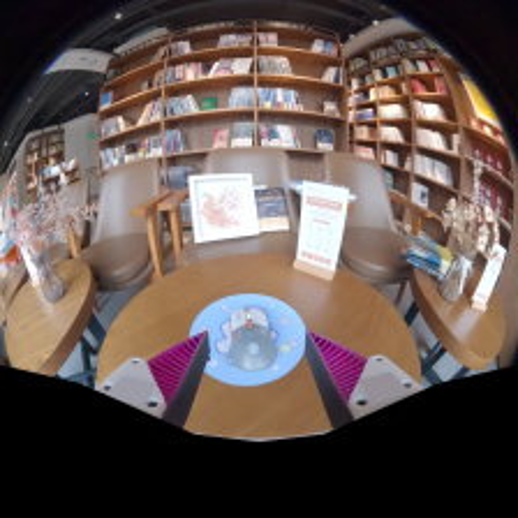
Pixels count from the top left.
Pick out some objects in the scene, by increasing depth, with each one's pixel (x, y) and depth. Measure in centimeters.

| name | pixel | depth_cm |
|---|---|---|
| gray computer mouse | [250, 350] | 25.4 |
| round blue mouse pad | [287, 327] | 34.4 |
| white sign with wooden base | [322, 204] | 41.1 |
| brown leather chair | [123, 250] | 78.2 |
| brown leather chair | [373, 243] | 84.9 |
| white picture frame | [223, 204] | 85.3 |
| book | [271, 206] | 95.1 |
| brown leather chair | [264, 165] | 97.5 |
| book | [206, 102] | 147.6 |
| book | [419, 193] | 164.6 |
| book | [324, 137] | 165.7 |
| book | [220, 137] | 174.0 |

